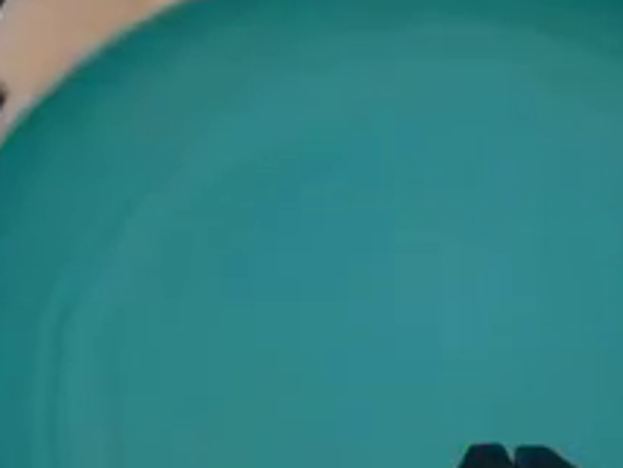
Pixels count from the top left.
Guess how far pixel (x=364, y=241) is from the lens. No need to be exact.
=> That's 28 centimetres.
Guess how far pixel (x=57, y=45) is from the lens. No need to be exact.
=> That's 36 centimetres.
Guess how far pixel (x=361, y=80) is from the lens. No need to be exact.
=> That's 31 centimetres.
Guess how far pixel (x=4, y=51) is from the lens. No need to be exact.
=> That's 36 centimetres.
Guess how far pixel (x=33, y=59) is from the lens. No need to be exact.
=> That's 36 centimetres.
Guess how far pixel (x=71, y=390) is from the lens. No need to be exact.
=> That's 26 centimetres.
